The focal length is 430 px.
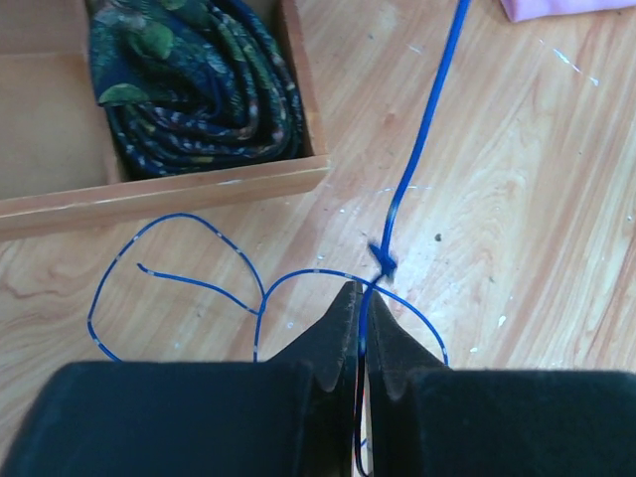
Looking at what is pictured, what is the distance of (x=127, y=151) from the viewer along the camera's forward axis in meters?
0.183

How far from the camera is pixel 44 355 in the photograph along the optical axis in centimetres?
21.0

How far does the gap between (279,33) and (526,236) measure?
0.189 m

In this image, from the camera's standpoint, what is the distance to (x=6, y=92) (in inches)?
8.54

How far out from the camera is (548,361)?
0.258 meters

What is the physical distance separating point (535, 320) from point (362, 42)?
0.204m

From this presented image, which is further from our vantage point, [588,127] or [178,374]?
[588,127]

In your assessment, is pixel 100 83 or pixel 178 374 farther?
pixel 100 83

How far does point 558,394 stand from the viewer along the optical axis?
0.031 m

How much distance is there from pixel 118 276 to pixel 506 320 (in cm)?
21.9

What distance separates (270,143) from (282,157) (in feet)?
0.035

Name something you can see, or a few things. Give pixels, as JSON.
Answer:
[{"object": "thin blue cable", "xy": [419, 140]}]

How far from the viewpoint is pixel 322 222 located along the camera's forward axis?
241 millimetres

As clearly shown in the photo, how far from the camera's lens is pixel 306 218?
0.788 ft

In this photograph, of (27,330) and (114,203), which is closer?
(114,203)

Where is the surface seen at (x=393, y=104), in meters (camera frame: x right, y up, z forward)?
(0.046, 0.081, 0.258)

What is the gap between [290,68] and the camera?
0.203 meters

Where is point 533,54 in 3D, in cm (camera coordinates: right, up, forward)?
(14.9, 12.8, 28.2)
